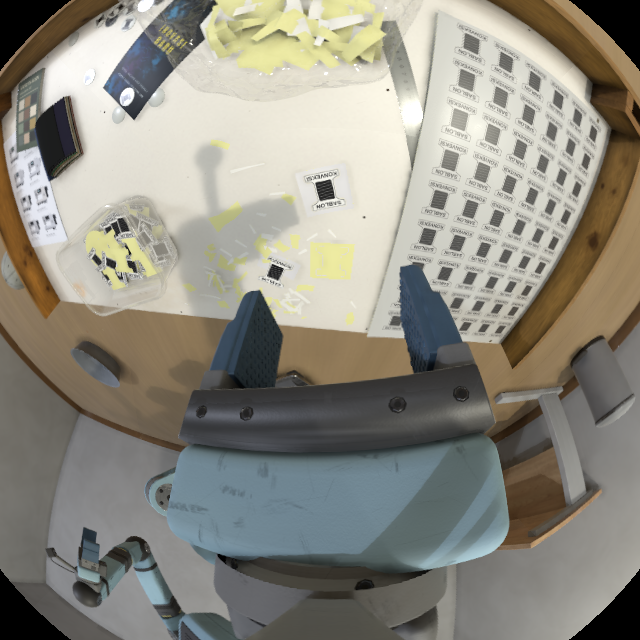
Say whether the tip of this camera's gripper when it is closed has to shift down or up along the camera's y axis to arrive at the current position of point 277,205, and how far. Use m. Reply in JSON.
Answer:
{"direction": "up", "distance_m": 0.141}

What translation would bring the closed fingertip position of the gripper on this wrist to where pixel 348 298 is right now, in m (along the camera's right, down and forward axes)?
(0.039, -0.027, 0.272)

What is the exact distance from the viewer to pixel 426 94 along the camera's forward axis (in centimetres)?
17.2

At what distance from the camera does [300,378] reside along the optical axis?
74.1cm

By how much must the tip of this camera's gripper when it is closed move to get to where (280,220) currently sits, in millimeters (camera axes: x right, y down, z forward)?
(-61, -126, 176)

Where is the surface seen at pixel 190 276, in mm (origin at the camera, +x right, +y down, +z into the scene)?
(-223, -75, 376)

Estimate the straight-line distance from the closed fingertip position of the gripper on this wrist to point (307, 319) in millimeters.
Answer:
312

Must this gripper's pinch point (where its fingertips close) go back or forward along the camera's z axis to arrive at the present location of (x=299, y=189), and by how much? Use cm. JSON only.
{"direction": "forward", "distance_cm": 14.3}

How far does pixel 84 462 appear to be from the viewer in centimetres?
141.8

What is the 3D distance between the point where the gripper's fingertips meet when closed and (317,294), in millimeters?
270

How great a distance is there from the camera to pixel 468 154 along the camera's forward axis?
0.22 m

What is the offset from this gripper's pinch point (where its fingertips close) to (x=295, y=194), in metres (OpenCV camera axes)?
(-0.039, -0.151, 0.150)

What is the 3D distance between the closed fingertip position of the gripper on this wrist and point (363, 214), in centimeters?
21.7

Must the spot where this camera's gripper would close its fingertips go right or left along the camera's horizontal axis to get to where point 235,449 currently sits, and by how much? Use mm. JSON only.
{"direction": "left", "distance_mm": 33}

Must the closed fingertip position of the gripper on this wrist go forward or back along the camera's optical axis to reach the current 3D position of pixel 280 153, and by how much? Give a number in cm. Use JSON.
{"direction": "forward", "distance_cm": 11.1}

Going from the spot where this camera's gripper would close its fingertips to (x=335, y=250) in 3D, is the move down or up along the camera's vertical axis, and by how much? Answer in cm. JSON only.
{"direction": "up", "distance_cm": 9.1}

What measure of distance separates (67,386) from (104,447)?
81.2cm

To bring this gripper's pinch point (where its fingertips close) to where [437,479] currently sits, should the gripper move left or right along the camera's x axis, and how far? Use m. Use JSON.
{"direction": "right", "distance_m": 0.018}

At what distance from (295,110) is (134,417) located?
2170 mm

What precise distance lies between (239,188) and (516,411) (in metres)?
1.75
